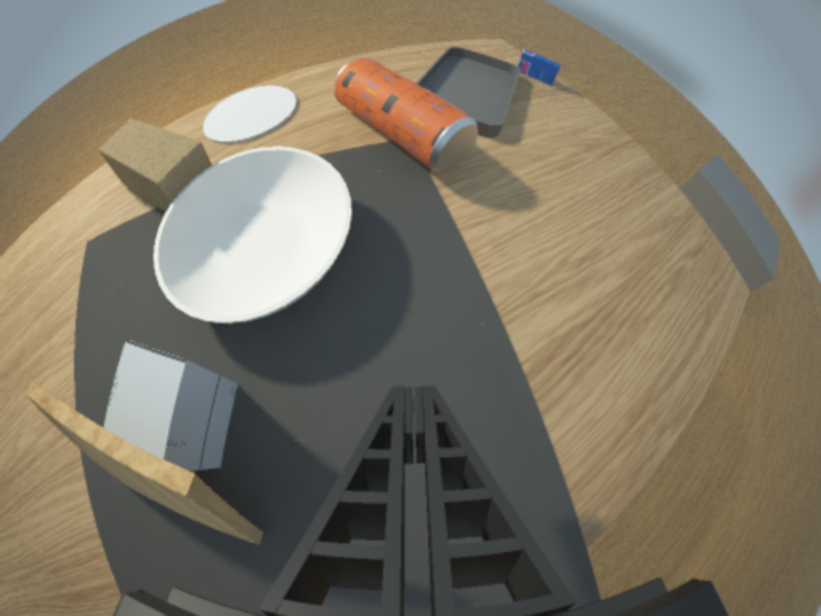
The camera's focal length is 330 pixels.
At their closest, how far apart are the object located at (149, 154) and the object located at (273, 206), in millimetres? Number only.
5
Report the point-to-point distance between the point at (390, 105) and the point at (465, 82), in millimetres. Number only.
166
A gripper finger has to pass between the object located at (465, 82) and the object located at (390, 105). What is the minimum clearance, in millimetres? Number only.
9
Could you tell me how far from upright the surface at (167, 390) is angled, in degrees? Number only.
89
